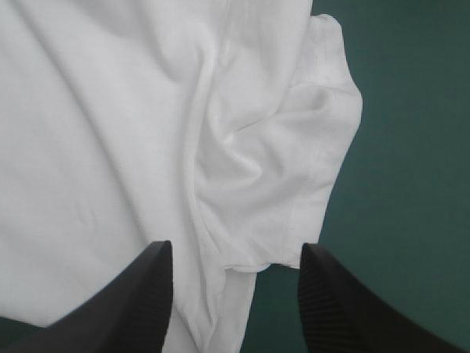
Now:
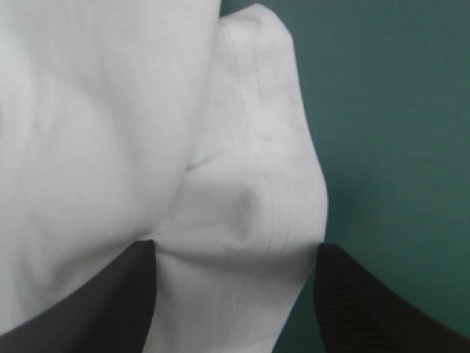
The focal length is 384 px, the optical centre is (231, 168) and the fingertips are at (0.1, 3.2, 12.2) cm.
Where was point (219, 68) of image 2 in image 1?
[307, 36]
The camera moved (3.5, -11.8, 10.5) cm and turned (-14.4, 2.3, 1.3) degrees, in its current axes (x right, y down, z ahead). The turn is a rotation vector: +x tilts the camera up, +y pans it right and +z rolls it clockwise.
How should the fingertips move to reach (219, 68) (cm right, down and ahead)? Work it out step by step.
In image 1: (307, 36)
Lens distortion: small
Corrected for the turn = (307, 36) rotated by (14.4, -2.3, -1.3) degrees = (295, -85)
Shift in y = -85 - 68 = -153 px
Pixels from centre = -85 - 168 = -253 px
Depth = (focal length * move down - pixels from centre * move ahead) / shift = (384 * (-11.8) - (-253) * 10.5) / (-153) = (-4531.2 - (-2656.5)) / (-153) = -1874.7 / (-153) = 12.3 cm
Right of the camera = (x - centre x) * depth / focal length = (219 - 231) * 12.3 / 384 = -0.4 cm
Down from the camera = (y - centre y) * depth / focal length = (68 - 168) * 12.3 / 384 = -3.2 cm
From the fingertips = (right, down, depth) - fingertips = (-0.4, -3.2, 12.3) - (0.1, 3.2, 12.2) = (-0.5, -6.4, 0.1) cm
Would closing now pinch that exact spot? no
